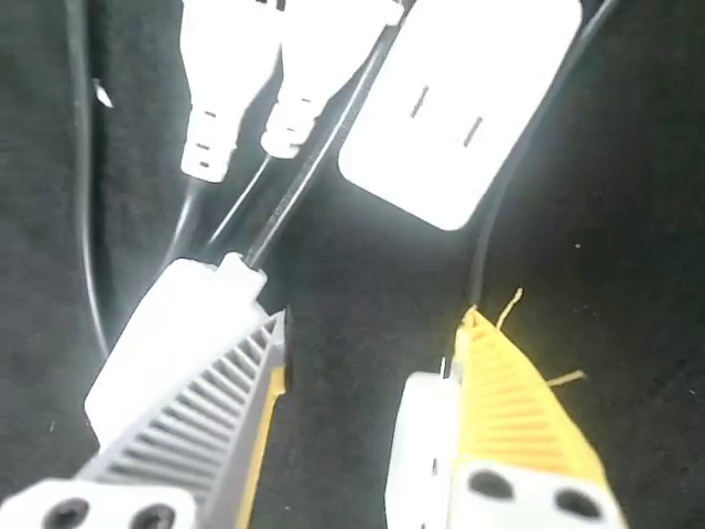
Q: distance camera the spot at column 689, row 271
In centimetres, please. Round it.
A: 12 centimetres.
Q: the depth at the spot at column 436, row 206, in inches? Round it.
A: 4 inches.
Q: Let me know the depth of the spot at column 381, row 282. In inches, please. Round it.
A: 5 inches.
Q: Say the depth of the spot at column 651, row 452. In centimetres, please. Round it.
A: 14 centimetres.
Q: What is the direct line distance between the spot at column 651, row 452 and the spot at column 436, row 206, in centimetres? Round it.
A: 10 centimetres.
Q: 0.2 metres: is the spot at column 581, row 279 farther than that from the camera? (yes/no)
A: No.
